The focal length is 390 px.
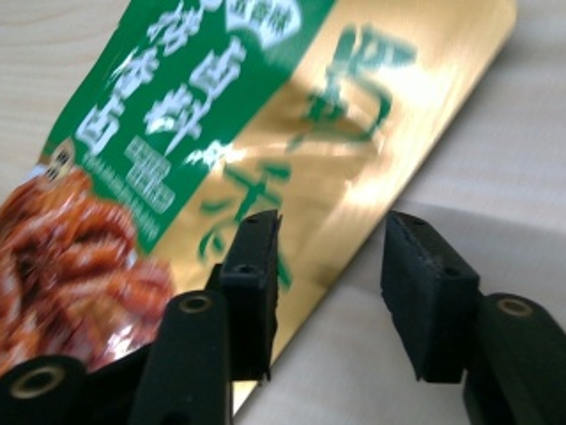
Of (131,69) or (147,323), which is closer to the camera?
(147,323)

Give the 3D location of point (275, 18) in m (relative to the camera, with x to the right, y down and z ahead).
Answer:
(-0.003, -0.075, 0.148)

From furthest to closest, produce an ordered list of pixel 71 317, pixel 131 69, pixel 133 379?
pixel 131 69
pixel 71 317
pixel 133 379

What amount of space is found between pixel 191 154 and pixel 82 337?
0.080 metres

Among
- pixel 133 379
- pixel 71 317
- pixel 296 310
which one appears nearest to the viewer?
pixel 133 379

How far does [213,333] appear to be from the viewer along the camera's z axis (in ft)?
0.203

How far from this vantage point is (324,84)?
0.135 m

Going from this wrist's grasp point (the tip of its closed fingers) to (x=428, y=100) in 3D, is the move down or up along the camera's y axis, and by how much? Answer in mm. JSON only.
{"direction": "up", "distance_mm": 43}

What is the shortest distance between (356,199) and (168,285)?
0.071m

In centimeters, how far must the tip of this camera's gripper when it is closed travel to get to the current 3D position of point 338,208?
1.5

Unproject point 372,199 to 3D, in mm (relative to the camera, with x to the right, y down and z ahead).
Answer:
(28, -4, 121)

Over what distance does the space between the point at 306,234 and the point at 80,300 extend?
9.4 centimetres

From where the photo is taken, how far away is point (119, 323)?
140mm

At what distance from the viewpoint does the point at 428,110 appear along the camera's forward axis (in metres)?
0.122

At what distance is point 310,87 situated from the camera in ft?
0.447

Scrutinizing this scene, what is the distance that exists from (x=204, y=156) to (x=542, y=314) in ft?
0.376

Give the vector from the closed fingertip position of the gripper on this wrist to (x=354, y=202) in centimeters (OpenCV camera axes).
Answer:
(1.1, -1.0, 1.0)

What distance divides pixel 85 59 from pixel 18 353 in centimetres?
14.4

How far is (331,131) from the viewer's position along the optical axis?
0.423ft

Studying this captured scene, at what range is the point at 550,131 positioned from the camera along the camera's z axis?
0.110 metres

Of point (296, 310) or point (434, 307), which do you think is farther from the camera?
point (296, 310)

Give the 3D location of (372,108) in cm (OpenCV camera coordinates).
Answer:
(3.0, -3.4, 12.7)

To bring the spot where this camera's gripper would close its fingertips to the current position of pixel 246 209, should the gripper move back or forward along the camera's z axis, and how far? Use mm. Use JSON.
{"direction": "forward", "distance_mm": 21}

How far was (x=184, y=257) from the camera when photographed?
13.7 cm

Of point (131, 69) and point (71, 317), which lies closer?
point (71, 317)

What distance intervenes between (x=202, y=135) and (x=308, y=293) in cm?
7.1

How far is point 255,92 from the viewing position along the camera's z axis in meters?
0.143
